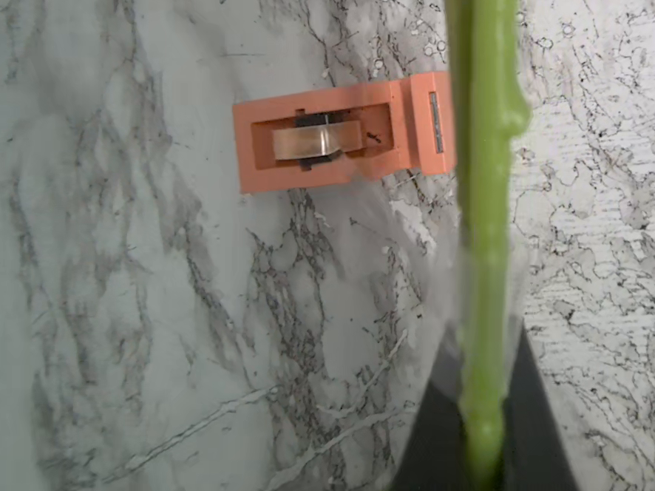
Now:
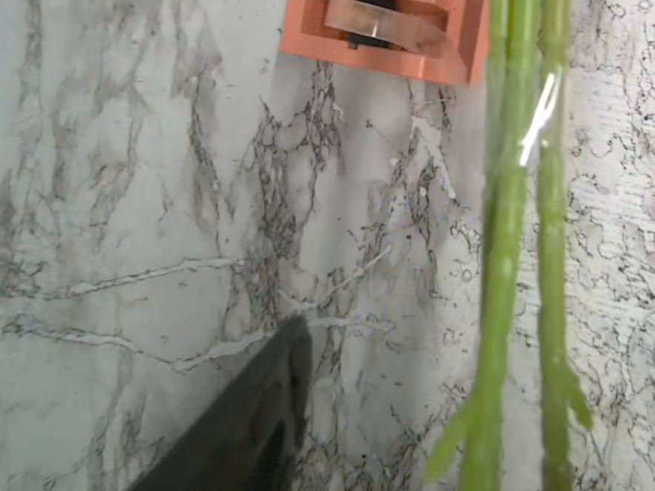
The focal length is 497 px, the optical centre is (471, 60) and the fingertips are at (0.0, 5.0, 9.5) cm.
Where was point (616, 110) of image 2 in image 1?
[571, 136]
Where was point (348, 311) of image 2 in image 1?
[385, 405]
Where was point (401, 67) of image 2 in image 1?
[359, 171]
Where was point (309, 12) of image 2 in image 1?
[259, 149]
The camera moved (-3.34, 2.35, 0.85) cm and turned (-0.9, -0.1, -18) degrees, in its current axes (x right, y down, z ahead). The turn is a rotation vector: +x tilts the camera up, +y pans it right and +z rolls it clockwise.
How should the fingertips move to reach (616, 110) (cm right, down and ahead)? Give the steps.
Same point in image 1: (571, 136)
Lens distortion: small
Without the rotation = (571, 136) rotated by (0.9, 0.1, 18) degrees = (545, 155)
Disparity in x = 545 − 616 = -71 px
Pixels from centre = 545 − 471 = 74 px
Depth = (focal length × move right − pixels from centre × move ahead) / disparity = (497 × (-3.34) − 74 × 0.85) / (-71) = (-1659.98 − 62.9) / (-71) = -1722.88 / (-71) = 24.3 cm
Right of the camera = (x − centre x) × depth / focal length = (616 − 471) × 24.3 / 497 = 7.1 cm
Down from the camera = (y − centre y) × depth / focal length = (110 − 60) × 24.3 / 497 = 2.4 cm
Offset = (right, down, depth) − fingertips = (7.1, 2.4, 24.3) − (0.0, 5.0, 9.5) = (7.1, -2.6, 14.8) cm
Between the fingers? no
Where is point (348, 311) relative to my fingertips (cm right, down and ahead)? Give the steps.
Same point in image 1: (385, 405)
Lens distortion: small, but non-square pixels can throw off triangulation
Depth by eye ≈ 27.3 cm
Right of the camera ≈ -6.8 cm
Down from the camera ≈ 12.9 cm
Offset = (right, down, depth) − fingertips = (-6.8, 12.9, 27.3) − (0.0, 5.0, 9.5) = (-6.8, 7.9, 17.8) cm
Between the fingers? no
